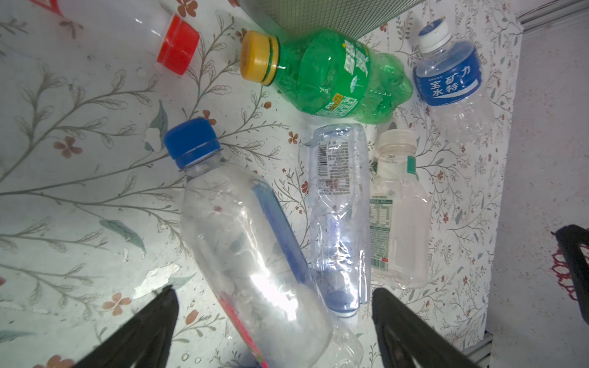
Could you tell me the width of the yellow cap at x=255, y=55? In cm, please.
2.8 centimetres
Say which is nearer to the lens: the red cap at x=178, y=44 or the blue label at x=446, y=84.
The red cap
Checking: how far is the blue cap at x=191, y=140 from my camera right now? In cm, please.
12.0 centimetres
